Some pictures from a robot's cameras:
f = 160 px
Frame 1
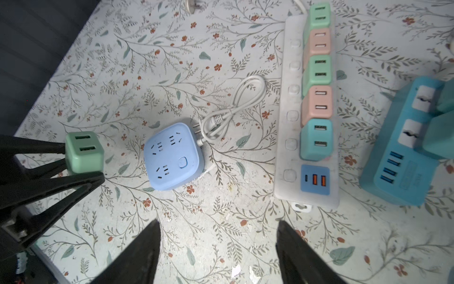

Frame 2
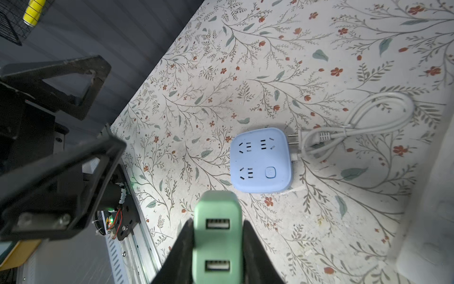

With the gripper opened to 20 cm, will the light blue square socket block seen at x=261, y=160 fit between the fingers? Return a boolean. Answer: true
